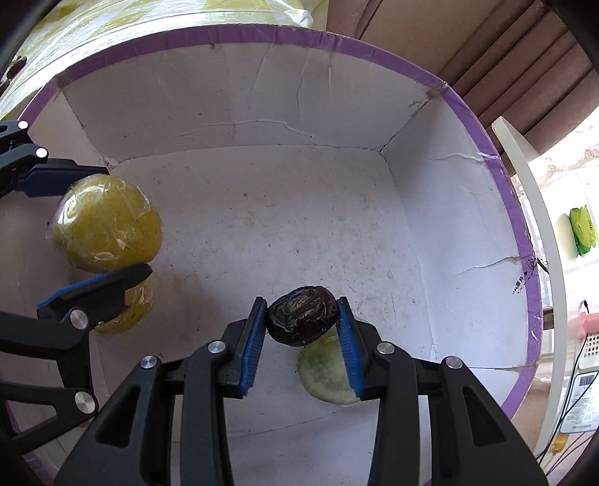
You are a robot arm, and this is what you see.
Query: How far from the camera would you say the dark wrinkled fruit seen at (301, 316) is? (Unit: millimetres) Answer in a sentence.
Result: Seen from the camera, the dark wrinkled fruit seen at (301, 316) lies at a depth of 103 millimetres.
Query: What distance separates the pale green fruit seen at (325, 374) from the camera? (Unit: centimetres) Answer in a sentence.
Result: The pale green fruit seen at (325, 374) lies at roughly 12.6 centimetres from the camera.
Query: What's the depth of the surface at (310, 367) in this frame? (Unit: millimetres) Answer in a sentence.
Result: The surface at (310, 367) sits 127 millimetres from the camera.
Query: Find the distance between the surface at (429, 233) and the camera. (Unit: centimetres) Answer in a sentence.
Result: Relative to the camera, the surface at (429, 233) sits at a depth of 19.6 centimetres.
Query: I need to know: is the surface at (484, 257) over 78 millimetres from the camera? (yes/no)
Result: Yes
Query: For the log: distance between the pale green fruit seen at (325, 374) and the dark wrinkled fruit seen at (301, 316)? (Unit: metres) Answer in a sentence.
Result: The direct distance between the pale green fruit seen at (325, 374) and the dark wrinkled fruit seen at (301, 316) works out to 0.053 metres.
